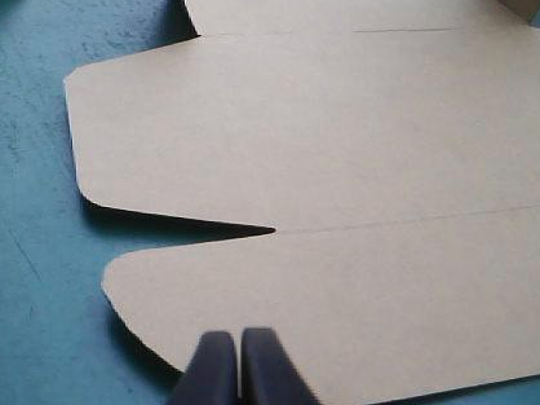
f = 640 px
Prompt: What left-right shift would put the TCP in line with the rounded lid at x=367, y=320? No need to be exact. Use a full sentence.
Response: Seen from the wrist camera, the rounded lid at x=367, y=320 is offset from the fingertips by 7 cm to the right.

Prompt: After a 11 cm push forward along its pointing axis, is the end effector still shy of the rounded lid at x=367, y=320?
Response: yes

